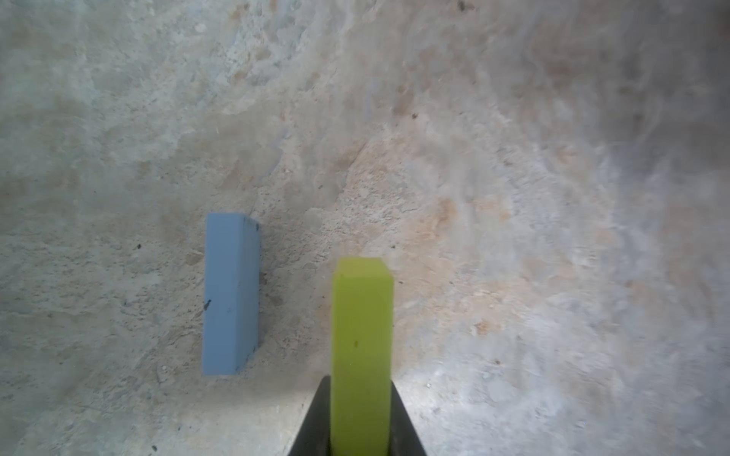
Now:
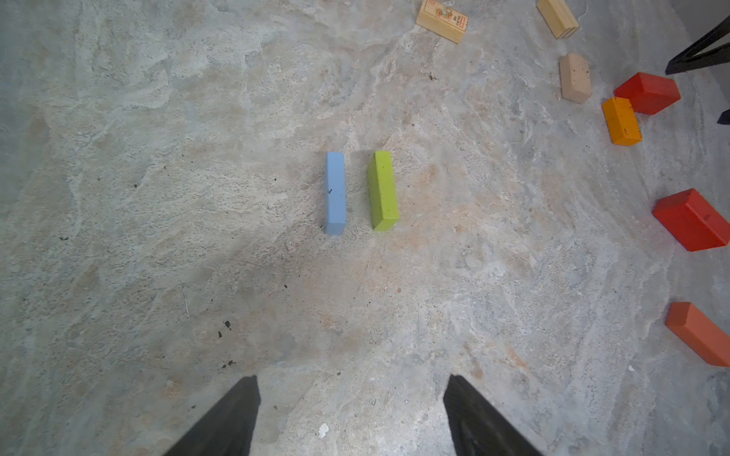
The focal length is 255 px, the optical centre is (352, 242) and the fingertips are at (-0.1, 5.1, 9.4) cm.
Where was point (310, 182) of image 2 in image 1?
[203, 249]
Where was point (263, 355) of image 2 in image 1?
out of view
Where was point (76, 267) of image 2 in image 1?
out of view
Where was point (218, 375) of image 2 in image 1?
out of view
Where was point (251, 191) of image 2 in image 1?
[93, 272]
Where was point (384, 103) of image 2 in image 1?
[361, 72]
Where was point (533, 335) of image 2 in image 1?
out of view
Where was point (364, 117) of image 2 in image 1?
[317, 105]
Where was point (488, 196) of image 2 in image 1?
[548, 260]
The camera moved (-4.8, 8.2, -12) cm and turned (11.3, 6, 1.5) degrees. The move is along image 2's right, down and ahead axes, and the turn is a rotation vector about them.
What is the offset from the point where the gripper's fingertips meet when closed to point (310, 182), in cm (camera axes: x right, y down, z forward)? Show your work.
Match in image 1: (203, 249)
Lens distortion: small
Without the rotation = (203, 249) rotated by (-11.3, -6, -1.5) degrees = (161, 307)
Disparity in x = 161 - 310 = -149 px
Pixels from centre = 161 - 352 = -191 px
Depth = (focal length * move right - pixels from centre * move ahead) / disparity = (255 * (-4.8) - (-191) * (-12)) / (-149) = (-1224 - 2292) / (-149) = -3516 / (-149) = 23.6 cm
Right of the camera: about -4.0 cm
Down from the camera: about -5.2 cm
From the fingertips = (right, down, depth) - fingertips = (-4.0, -5.2, 23.6) - (-0.1, 5.1, 9.4) = (-3.9, -10.3, 14.2) cm
Between the fingers? no
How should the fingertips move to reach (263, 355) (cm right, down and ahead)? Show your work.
Match in image 1: out of view, so can't triangulate
Estimated depth: about 19.6 cm
Right of the camera: about -6.8 cm
Down from the camera: about 8.1 cm
From the fingertips = (right, down, depth) - fingertips = (-6.8, 8.1, 19.6) - (-0.1, 5.1, 9.4) = (-6.7, 3.0, 10.2) cm
Between the fingers? no
